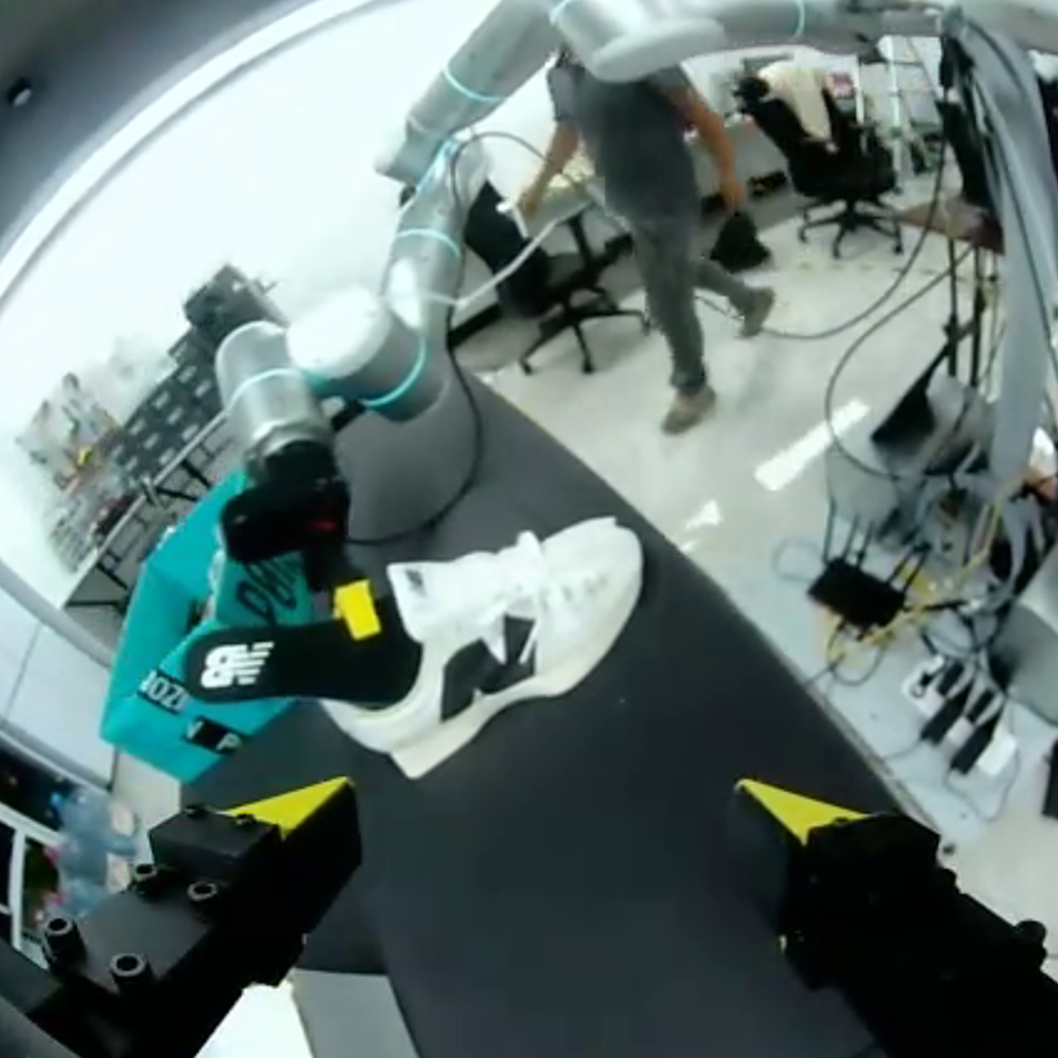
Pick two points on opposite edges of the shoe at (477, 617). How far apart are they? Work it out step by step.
Physical size ≈ 13.0 cm
Opposite edges: (446, 563), (525, 702)
Size in the image = sqrt((525 - 446)^2 + (702 - 563)^2) = 160 px
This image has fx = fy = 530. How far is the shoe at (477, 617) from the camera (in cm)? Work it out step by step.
Distance from the camera = focal length * physical size / size in the image = 530 * 13.0 / 160 = 43.1 cm
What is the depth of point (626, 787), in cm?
35.4
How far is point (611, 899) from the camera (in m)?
0.31
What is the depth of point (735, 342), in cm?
194.3
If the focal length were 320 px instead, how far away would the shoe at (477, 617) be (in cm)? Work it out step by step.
Distance from the camera = focal length * physical size / size in the image = 320 * 13.0 / 160 = 26.0 cm
